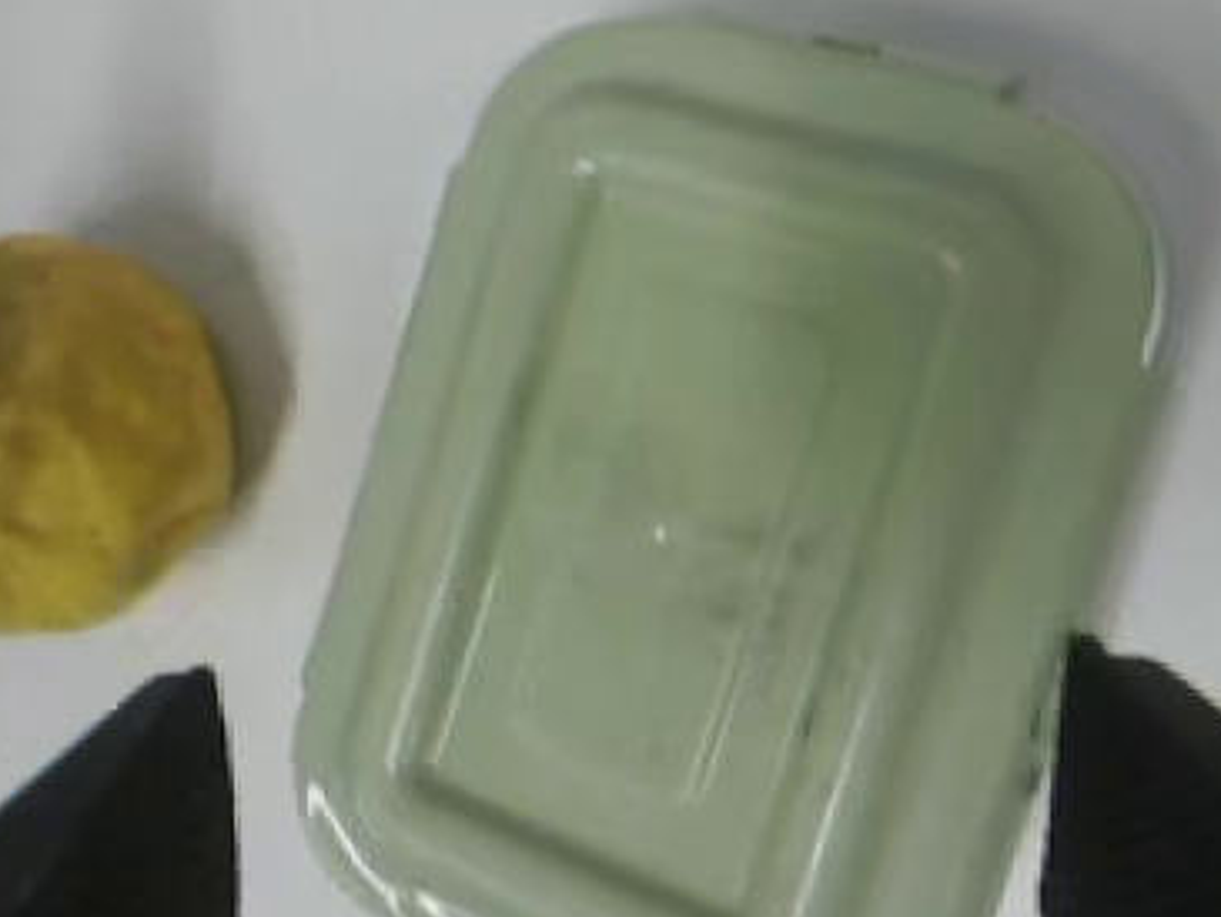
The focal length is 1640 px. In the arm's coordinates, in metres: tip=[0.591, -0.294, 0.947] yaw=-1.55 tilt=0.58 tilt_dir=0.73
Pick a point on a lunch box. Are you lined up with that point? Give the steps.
Lunch box: at (720, 530)
Spot straight below the gripper: (916, 639)
Gap right in the picture: about -0.026 m
Gap up in the picture: about 0.014 m
Picture right, in the arm's axes = (cos(yaw), sin(yaw)) = (cos(-1.55), sin(-1.55)) = (0.021, -1.000)
Picture up, in the arm's axes = (-sin(yaw), cos(yaw)) = (1.000, 0.021)
Move = gap right * picture right + gap up * picture up = -0.026 * (0.021, -1.000) + 0.014 * (1.000, 0.021) = (0.013, 0.026) m
New position = tip + move = (0.591, -0.294) + (0.013, 0.026) = (0.604, -0.268) m
Distance to move = sqrt(0.013^2 + 0.026^2) = 0.029 m
Lined up (within 0.02 m)? 0.029 >= 0.02, so no
